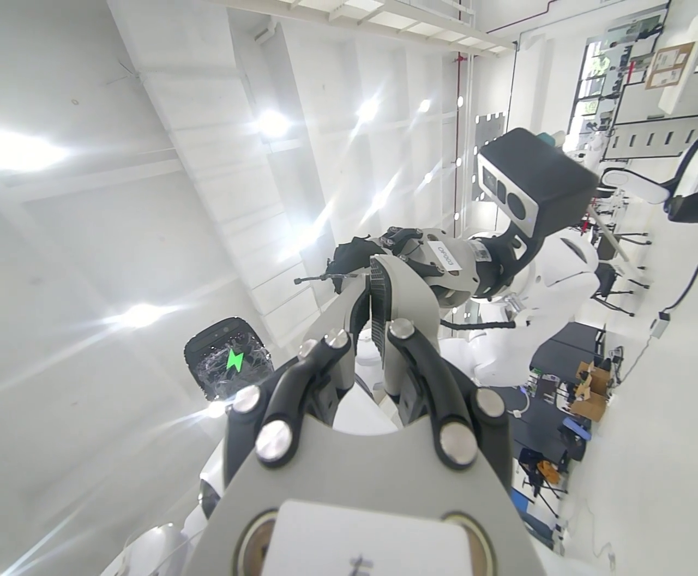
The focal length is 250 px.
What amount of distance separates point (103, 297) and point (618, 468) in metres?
6.540

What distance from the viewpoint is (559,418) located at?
4.100 meters

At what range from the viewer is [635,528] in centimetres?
189.5

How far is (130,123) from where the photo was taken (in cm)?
323.6

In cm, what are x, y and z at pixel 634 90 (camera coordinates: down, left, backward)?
(-171.7, -253.0, -231.6)

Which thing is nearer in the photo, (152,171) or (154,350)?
(152,171)

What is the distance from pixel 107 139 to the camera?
3143 mm

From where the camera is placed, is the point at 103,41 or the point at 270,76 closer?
the point at 103,41

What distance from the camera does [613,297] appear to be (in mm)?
3714

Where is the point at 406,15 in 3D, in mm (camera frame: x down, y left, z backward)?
(-4764, -680, -4567)

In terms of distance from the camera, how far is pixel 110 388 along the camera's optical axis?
3549 mm

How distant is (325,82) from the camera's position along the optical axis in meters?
4.555

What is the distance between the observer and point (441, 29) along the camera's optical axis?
514.2 centimetres

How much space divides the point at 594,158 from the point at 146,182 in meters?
5.319

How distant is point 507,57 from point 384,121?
3.808 meters

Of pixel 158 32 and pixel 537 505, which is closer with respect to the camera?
pixel 158 32

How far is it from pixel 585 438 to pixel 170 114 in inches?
291.26

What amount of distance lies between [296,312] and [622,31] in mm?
8419

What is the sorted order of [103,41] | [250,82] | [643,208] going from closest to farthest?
[103,41], [643,208], [250,82]

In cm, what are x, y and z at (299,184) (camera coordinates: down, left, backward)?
(-164.3, 135.8, -466.3)

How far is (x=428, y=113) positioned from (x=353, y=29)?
2.733m

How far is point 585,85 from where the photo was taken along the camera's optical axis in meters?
5.326

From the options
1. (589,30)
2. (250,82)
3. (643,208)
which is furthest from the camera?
(589,30)
